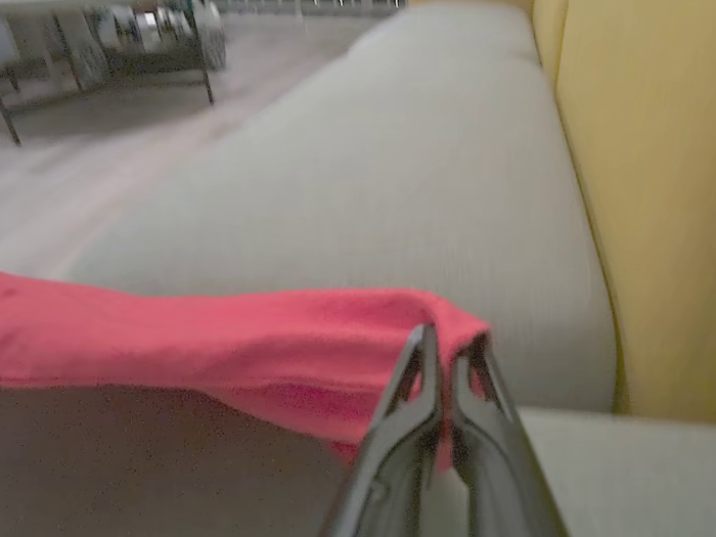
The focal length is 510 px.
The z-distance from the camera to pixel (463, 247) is 49cm.
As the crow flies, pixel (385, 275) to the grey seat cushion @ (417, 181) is 19cm.
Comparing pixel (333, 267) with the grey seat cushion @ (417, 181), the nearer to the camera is pixel (333, 267).
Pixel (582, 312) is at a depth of 43cm.
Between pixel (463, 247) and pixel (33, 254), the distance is 117cm.
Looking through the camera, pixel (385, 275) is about 46cm away.
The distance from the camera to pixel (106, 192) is 157cm.
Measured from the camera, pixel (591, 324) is 43cm away.
